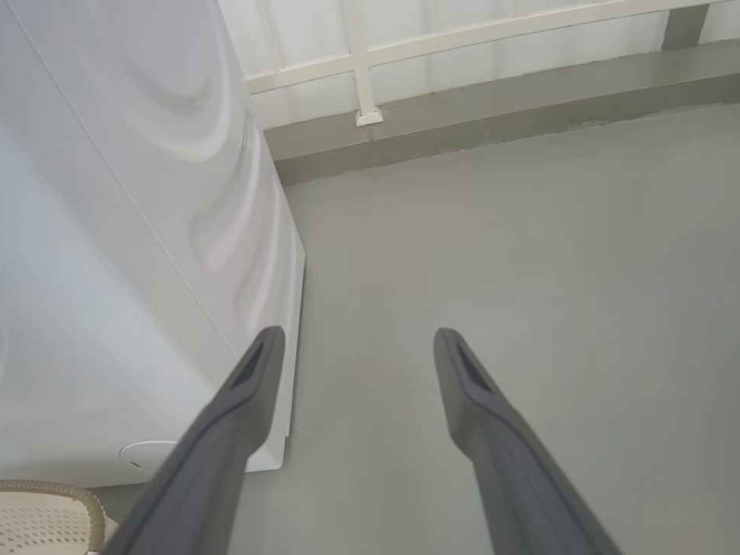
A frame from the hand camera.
The estimated depth of the spot at pixel column 95, row 92 from the camera is 233 mm.
Along the camera's viewing axis, the spot at pixel column 360, row 105 is 1059 mm out.
The extra depth of the spot at pixel column 270, row 95 over the spot at pixel column 82, row 229 is 884 mm.
The spot at pixel column 27, row 227 lies at roughly 200 mm from the camera.
In this image, the depth of the spot at pixel column 169, row 223 is roughly 293 mm.
In camera coordinates, the spot at pixel column 503, row 252 has a depth of 691 mm.
The distance separating the spot at pixel column 169, row 223 and the spot at pixel column 82, row 229 is roughly 87 mm.
